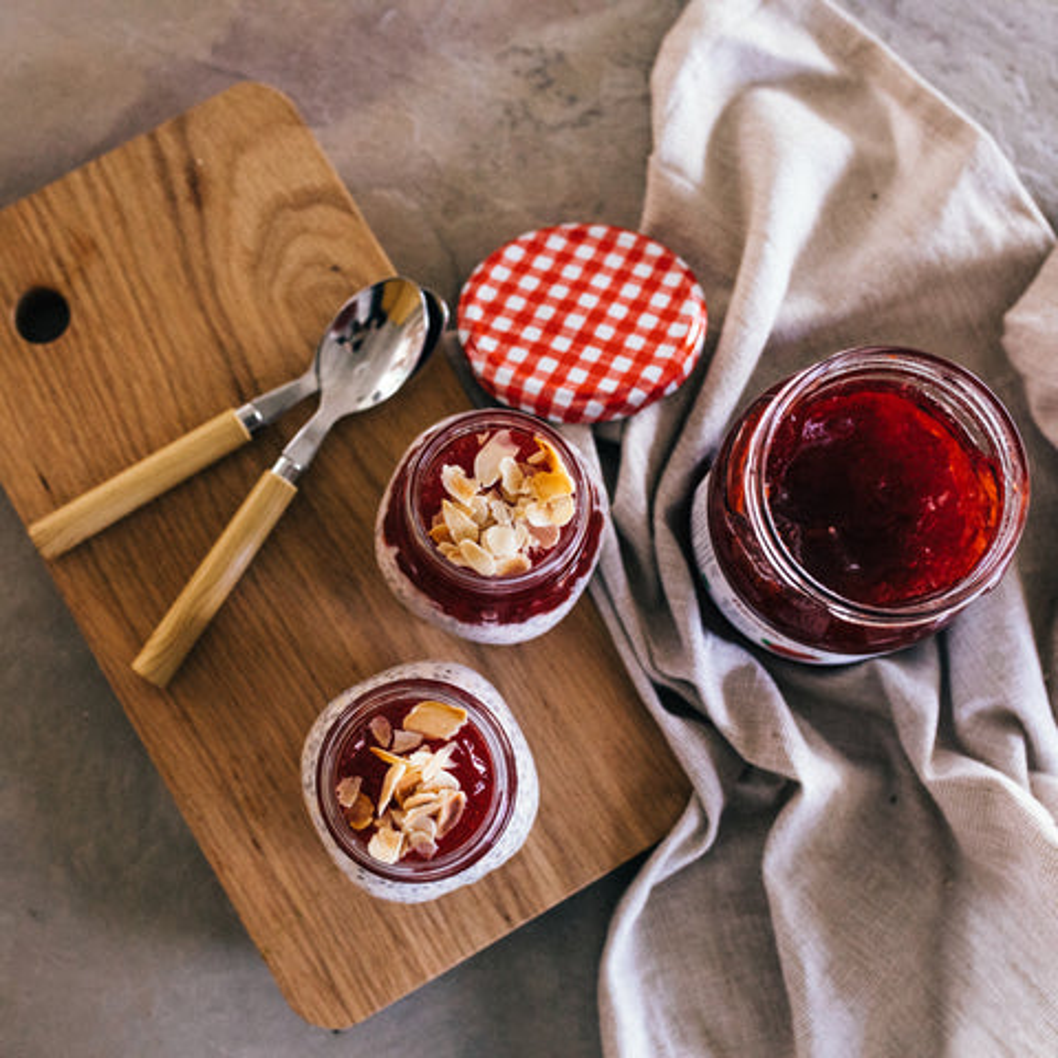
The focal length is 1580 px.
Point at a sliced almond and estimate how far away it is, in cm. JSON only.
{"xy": [435, 719], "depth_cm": 46.2}
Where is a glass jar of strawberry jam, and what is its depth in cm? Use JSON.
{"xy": [862, 505], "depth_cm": 46.9}
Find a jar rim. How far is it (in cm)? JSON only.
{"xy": [953, 400], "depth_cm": 46.5}
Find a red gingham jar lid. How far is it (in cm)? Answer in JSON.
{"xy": [580, 322], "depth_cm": 51.6}
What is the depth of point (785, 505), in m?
0.469
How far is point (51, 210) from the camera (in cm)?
51.9
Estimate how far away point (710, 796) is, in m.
0.498
